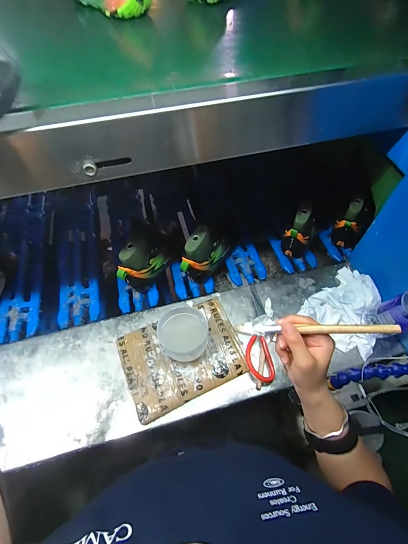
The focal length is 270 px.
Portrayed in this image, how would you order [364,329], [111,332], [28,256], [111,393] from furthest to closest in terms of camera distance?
[28,256] → [111,332] → [111,393] → [364,329]

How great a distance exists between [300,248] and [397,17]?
49.2 centimetres

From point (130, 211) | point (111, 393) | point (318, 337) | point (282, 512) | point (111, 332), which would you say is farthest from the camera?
point (130, 211)

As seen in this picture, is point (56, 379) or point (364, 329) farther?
point (56, 379)

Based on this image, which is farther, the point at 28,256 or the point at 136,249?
the point at 28,256

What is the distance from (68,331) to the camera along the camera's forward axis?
1.957 feet

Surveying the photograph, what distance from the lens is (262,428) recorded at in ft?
1.964

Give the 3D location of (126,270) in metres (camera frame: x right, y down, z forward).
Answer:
(-0.167, -0.001, 0.603)

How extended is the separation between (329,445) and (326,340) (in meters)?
0.147

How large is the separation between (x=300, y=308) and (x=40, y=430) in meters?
0.572

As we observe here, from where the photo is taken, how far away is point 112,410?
50.1 centimetres

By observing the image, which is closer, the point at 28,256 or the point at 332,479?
the point at 332,479

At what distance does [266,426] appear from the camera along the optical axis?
0.604 m

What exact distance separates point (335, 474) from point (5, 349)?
0.647 meters

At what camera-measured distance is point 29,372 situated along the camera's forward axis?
0.555m

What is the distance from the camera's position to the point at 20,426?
0.502 m

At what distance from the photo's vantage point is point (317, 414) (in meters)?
0.347

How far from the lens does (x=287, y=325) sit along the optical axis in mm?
332

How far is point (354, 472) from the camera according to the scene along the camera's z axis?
13.17 inches

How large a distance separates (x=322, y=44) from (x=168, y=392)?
0.864 meters

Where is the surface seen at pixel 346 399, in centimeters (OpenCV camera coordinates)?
(31.3, 28.0, 56.7)

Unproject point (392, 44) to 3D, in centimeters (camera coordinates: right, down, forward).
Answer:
(40.3, -48.1, 58.6)

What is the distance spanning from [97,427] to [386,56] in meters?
0.961
